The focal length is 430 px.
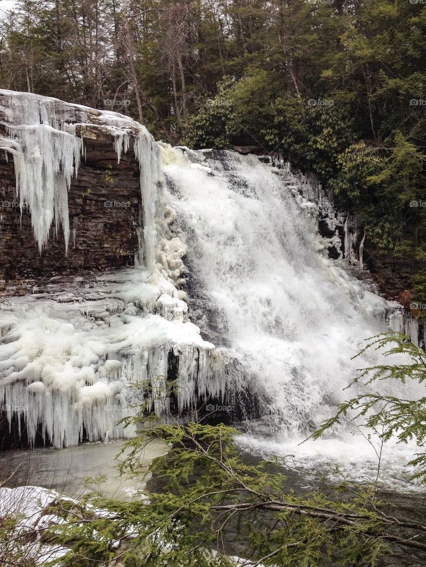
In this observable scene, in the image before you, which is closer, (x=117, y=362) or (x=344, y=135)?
(x=117, y=362)

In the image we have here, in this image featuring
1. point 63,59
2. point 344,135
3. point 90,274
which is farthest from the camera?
point 63,59

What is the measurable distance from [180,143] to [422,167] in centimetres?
842

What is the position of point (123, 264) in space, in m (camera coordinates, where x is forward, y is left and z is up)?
(8.74, 1.80, 0.38)

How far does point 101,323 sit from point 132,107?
1554 cm

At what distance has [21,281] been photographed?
24.6ft

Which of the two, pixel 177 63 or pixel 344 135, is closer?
pixel 344 135

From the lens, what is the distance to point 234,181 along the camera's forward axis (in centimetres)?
1175

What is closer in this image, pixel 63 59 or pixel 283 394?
pixel 283 394

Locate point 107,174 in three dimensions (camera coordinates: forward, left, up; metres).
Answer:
(8.34, 2.03, 2.10)

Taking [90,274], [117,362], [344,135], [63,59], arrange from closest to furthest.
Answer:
[117,362] < [90,274] < [344,135] < [63,59]

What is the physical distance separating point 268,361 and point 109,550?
5899 mm

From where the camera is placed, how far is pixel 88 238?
27.5 ft

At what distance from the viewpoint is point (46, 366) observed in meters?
6.48

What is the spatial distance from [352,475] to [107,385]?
362cm

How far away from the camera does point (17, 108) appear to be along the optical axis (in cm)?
711

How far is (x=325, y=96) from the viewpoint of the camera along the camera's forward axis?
13584 mm

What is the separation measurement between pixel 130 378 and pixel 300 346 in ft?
11.3

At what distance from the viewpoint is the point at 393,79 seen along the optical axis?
11945 mm

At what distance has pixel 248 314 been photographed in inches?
350

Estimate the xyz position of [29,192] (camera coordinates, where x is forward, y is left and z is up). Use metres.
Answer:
(7.32, 3.11, 1.54)

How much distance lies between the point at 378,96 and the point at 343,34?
219cm

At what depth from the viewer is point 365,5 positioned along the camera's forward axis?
14.2 metres
